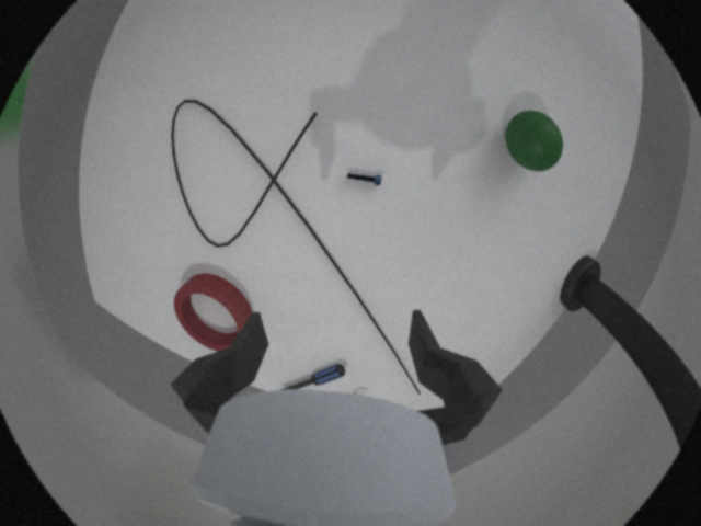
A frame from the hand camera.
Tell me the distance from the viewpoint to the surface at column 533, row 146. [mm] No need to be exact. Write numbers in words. one hundred thirty millimetres
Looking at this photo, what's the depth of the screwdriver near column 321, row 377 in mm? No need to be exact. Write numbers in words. two hundred eighty millimetres
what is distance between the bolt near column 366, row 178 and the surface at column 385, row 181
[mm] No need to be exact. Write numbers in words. eighteen millimetres
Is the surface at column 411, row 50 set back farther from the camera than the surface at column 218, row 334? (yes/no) no
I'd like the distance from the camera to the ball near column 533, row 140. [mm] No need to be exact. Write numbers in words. one hundred twenty-seven millimetres
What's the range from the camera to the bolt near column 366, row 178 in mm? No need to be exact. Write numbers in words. one hundred eighty-five millimetres
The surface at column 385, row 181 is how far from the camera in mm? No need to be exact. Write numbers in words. one hundred ninety-two millimetres
